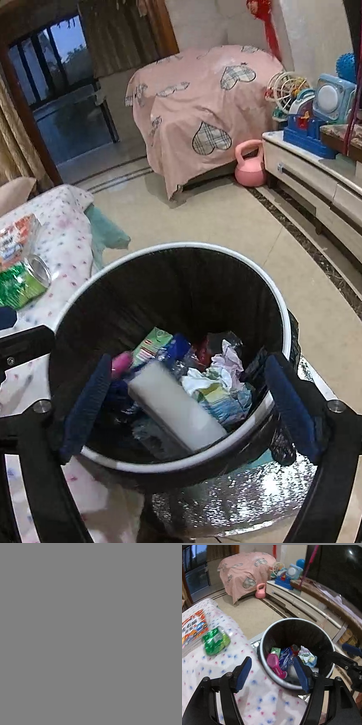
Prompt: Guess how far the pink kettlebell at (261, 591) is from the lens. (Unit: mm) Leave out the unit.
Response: 1249

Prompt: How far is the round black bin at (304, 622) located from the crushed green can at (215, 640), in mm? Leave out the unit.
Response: 266

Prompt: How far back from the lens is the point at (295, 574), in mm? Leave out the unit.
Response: 863

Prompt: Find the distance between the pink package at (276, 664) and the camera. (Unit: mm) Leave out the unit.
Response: 237

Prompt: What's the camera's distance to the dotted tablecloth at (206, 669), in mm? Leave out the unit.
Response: 163

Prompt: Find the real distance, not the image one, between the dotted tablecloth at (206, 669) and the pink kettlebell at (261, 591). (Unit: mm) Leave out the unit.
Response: 1345

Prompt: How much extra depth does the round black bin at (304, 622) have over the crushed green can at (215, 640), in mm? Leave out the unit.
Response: 62

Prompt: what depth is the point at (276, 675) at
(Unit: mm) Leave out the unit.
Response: 150

